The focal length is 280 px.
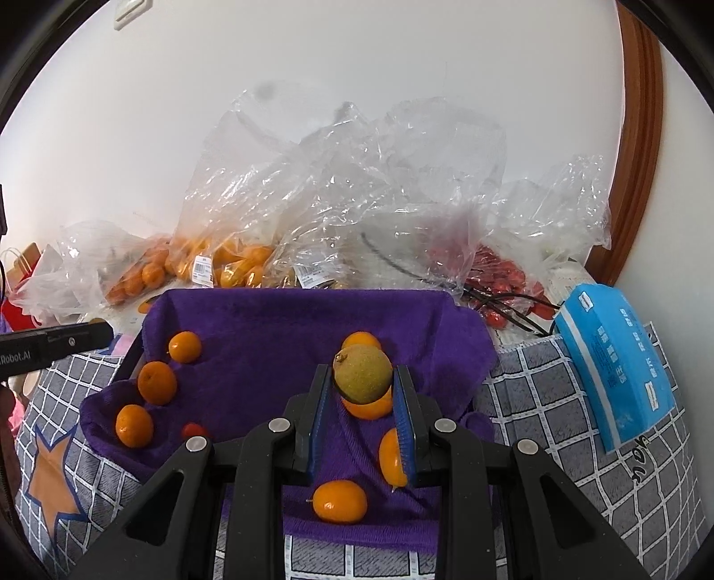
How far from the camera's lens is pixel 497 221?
0.311m

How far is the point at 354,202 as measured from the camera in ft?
0.784

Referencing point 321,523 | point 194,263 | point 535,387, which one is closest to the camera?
point 321,523

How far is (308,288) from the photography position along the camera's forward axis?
0.264m

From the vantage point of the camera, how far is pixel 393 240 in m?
0.245

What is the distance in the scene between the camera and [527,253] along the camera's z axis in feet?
0.974

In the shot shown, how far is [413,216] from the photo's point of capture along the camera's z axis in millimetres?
219

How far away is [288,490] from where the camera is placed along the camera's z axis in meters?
0.155

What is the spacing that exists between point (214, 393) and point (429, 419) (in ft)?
0.678

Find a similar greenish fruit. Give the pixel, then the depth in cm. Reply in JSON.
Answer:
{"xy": [363, 374], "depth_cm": 10.6}

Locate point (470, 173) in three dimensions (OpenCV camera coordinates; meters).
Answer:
(0.079, -0.095, 0.173)

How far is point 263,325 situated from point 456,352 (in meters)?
0.187

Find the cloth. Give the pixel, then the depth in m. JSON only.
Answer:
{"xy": [277, 330], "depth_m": 0.265}

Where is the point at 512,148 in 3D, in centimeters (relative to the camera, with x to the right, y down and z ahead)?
(20.5, -21.1, 29.1)

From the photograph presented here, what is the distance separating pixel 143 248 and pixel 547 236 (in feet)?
1.844

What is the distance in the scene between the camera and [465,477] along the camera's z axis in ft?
0.177

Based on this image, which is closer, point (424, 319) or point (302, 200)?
point (424, 319)

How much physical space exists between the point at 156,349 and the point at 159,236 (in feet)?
0.789

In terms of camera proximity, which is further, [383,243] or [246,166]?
[246,166]
